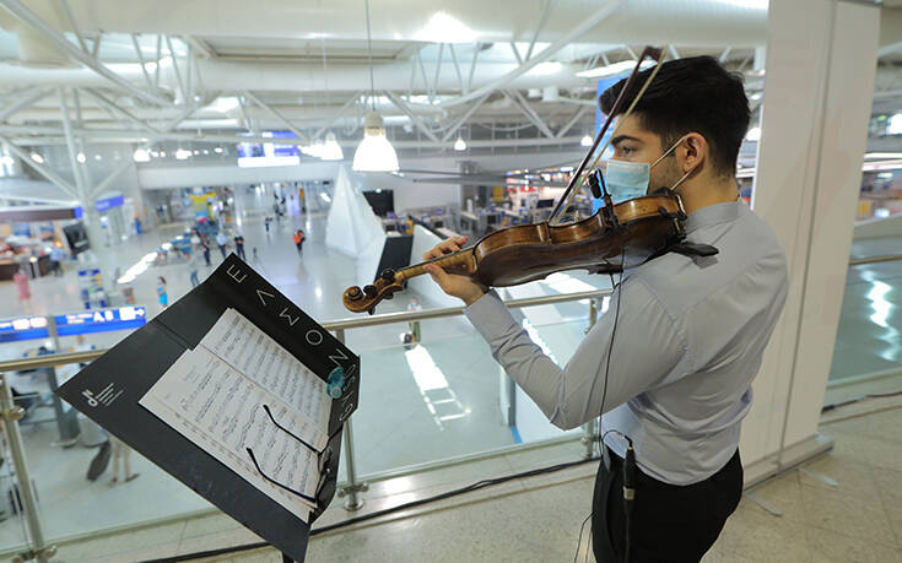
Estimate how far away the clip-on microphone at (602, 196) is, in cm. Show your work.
Edge pixels: (594, 169), (611, 227)
Physical size across the line of sight: about 12.2 cm
Size in the image = sqrt((611 - 594)^2 + (227 - 169)^2) = 60 px
Focal length: about 470 px
Depth = focal length * physical size / size in the image = 470 * 12.2 / 60 = 95.6 cm
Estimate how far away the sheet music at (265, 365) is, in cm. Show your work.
Edge pixels: (211, 329), (327, 425)
Physical size across the line of sight: about 36.0 cm
Size in the image = sqrt((327 - 211)^2 + (425 - 329)^2) = 151 px
Depth = focal length * physical size / size in the image = 470 * 36.0 / 151 = 112.1 cm
